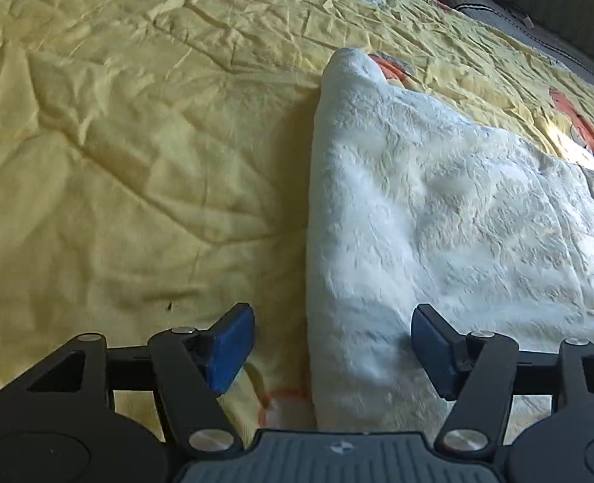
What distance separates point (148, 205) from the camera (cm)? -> It's about 18.2 cm away.
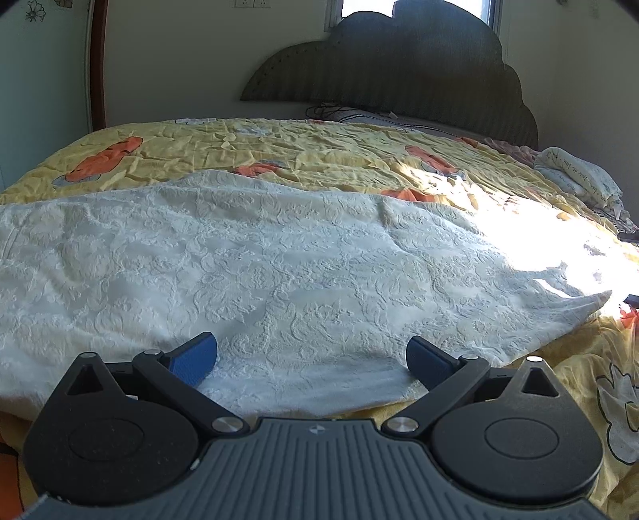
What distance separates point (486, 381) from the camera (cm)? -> It's about 8.0 cm away.
